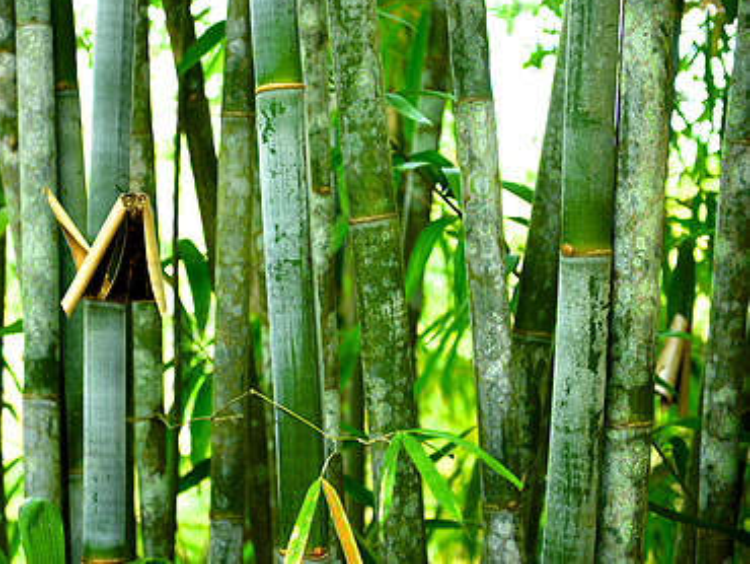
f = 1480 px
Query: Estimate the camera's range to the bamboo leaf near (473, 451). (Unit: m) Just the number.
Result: 1.82
